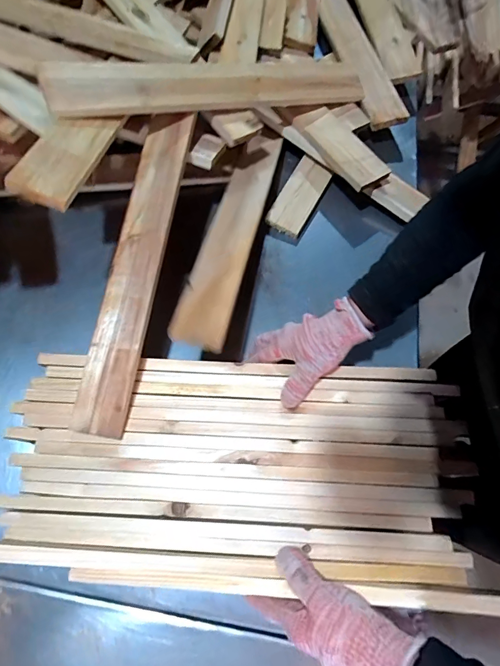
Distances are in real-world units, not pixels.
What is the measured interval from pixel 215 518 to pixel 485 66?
4.034 ft

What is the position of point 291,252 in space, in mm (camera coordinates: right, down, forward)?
(66, -128, 609)

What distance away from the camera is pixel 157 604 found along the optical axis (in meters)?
0.45

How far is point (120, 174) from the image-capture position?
0.64m

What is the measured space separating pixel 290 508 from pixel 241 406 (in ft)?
0.41

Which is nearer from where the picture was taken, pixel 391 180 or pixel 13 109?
pixel 13 109

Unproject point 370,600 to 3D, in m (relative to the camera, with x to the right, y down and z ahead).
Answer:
(0.112, 0.249, 0.366)

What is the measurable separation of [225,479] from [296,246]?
363 millimetres

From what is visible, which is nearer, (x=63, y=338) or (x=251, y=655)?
(x=251, y=655)

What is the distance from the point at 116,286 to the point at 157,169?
166mm

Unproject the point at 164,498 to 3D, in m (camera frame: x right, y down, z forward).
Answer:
(-0.094, 0.183, 0.433)

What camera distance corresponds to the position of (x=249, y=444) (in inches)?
17.83

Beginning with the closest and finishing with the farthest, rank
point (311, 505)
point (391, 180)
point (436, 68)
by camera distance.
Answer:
point (311, 505) → point (391, 180) → point (436, 68)

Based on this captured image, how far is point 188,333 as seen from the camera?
451mm

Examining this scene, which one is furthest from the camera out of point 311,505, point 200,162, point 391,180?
point 391,180

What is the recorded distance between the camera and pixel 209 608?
0.45 meters

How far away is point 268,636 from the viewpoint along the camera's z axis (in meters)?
0.44

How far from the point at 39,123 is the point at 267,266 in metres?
0.35

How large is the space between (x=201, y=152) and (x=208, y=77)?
0.350 ft

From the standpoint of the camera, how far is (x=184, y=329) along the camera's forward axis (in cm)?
45.2

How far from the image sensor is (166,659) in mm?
439

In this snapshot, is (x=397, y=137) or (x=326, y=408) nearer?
(x=326, y=408)

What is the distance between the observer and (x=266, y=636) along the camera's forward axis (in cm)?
43.7
